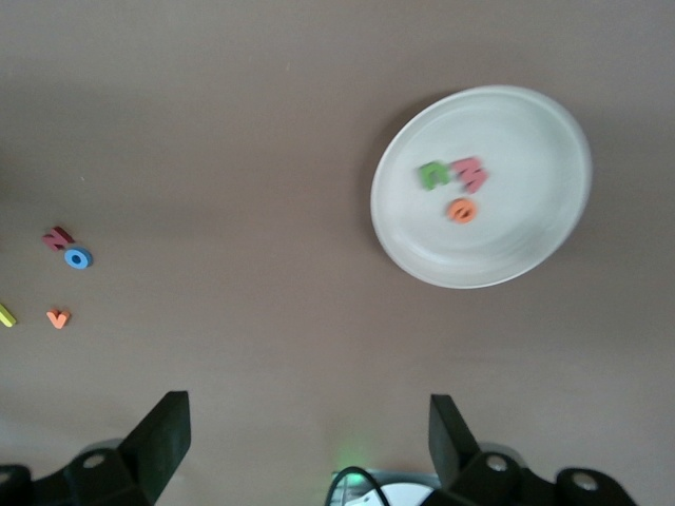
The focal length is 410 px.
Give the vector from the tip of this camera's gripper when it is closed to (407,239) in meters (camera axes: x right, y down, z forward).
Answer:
(0.081, -0.075, 0.259)

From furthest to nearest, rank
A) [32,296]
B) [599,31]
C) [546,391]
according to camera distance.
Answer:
1. [546,391]
2. [32,296]
3. [599,31]

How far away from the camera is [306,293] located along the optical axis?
471mm

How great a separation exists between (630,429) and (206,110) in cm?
66.8

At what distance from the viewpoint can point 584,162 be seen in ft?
1.191

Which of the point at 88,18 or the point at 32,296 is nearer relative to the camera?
the point at 88,18

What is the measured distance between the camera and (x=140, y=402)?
574 mm

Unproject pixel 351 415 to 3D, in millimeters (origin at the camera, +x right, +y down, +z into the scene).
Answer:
(16, 225, 567)

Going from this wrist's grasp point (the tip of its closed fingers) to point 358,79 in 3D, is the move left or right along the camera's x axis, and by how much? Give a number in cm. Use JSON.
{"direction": "right", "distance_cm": 2.7}

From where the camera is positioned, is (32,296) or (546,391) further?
(546,391)

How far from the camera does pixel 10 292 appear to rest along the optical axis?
1.605 ft

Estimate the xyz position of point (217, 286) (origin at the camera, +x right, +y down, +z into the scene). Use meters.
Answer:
(-0.141, 0.036, 0.471)

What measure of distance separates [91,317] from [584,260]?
58.0cm

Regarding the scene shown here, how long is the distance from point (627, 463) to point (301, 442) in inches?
18.74

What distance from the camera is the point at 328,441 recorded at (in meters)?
0.596

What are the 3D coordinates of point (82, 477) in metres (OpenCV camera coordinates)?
(-0.063, 0.055, 0.099)

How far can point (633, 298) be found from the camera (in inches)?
17.90

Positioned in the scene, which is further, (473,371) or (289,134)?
(473,371)

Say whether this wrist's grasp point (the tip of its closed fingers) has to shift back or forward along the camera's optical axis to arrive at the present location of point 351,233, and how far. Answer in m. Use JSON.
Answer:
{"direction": "forward", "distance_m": 0.267}

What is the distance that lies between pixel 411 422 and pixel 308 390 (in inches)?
6.02

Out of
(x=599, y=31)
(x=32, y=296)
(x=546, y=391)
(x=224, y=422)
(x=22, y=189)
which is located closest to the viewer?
(x=599, y=31)

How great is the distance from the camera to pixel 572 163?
37.0 centimetres

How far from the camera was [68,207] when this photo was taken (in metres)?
0.430

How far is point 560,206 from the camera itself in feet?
1.284

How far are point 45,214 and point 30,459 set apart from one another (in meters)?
0.463

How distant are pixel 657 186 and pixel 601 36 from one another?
158 mm

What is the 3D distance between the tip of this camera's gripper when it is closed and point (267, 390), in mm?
416
